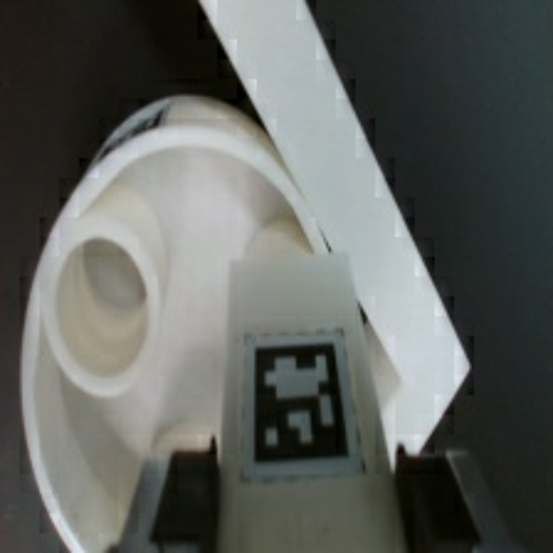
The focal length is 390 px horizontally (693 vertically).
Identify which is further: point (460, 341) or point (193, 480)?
point (460, 341)

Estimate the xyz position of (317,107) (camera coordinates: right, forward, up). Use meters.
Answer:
(0.011, 0.114, 0.027)

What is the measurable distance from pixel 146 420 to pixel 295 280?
0.299ft

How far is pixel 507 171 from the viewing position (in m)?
0.165

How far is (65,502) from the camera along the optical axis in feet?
0.454

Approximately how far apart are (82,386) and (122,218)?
3.8 centimetres

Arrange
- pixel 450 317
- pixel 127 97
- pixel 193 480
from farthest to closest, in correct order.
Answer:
pixel 450 317
pixel 127 97
pixel 193 480

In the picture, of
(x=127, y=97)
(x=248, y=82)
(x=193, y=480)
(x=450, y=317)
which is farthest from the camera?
(x=450, y=317)

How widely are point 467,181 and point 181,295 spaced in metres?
0.119

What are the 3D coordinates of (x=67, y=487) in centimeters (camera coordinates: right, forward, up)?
(-7.6, 14.1, -4.4)

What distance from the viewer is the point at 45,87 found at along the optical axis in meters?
0.127

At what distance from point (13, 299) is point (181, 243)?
0.061 m

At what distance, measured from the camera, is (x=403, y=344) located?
0.454ft

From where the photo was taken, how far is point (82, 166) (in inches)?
5.31

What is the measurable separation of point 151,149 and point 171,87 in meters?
0.023

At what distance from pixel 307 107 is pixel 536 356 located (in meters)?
0.150

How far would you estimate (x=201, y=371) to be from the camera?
15.4 cm

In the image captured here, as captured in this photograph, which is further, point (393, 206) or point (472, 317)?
point (472, 317)

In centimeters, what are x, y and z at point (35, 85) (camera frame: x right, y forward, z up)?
(-7.9, 12.6, 3.4)

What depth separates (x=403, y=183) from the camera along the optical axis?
0.158 metres

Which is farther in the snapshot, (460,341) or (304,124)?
(460,341)

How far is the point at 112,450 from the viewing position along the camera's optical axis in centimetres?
15.5

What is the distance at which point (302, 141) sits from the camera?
0.116 meters
